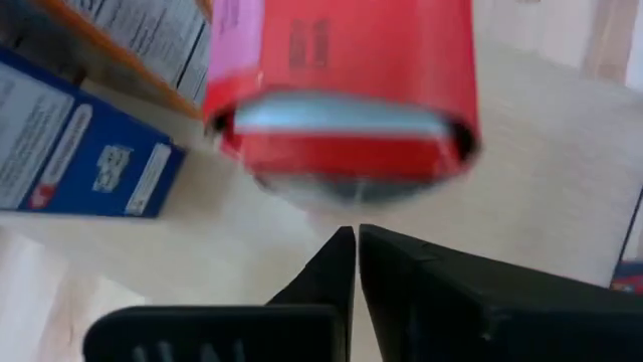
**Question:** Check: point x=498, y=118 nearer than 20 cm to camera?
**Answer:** yes

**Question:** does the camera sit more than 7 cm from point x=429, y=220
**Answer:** yes

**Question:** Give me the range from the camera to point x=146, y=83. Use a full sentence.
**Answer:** From where the picture was taken, point x=146, y=83 is about 14.4 cm away.

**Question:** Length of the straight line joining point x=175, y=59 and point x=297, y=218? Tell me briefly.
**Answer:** Straight-line distance, point x=175, y=59 to point x=297, y=218: 9.0 cm.

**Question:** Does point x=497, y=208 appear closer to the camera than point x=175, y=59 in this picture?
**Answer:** no

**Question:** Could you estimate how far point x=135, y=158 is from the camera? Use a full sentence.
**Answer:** In camera coordinates, point x=135, y=158 has a depth of 13.9 cm.

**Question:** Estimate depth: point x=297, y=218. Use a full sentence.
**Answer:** The camera is separated from point x=297, y=218 by 16.3 cm.

